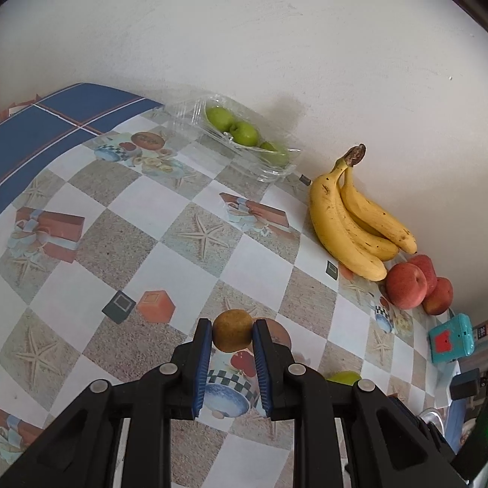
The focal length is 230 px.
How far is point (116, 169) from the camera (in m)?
0.230
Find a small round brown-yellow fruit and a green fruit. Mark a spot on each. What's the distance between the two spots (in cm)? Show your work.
Small round brown-yellow fruit: at (232, 327), depth ≈ 12.2 cm
Green fruit: at (217, 116), depth ≈ 30.8 cm
Gap in the image plane ≈ 26.8 cm
Depth gap = 30.8 - 12.2 = 18.6 cm
Straight-line distance = √(gap in the image plane² + depth gap²) = √(26.8² + 18.6²) = 32.6 cm
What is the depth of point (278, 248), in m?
0.257
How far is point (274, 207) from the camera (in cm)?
29.7
